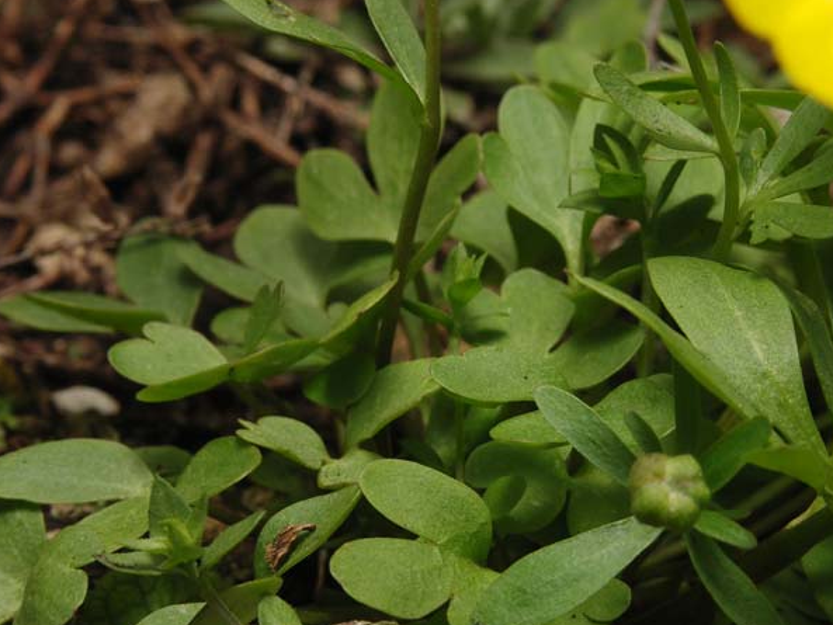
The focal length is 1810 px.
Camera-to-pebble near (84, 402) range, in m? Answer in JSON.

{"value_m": 0.25}

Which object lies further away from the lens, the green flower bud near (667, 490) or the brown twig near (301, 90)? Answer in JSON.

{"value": "brown twig"}

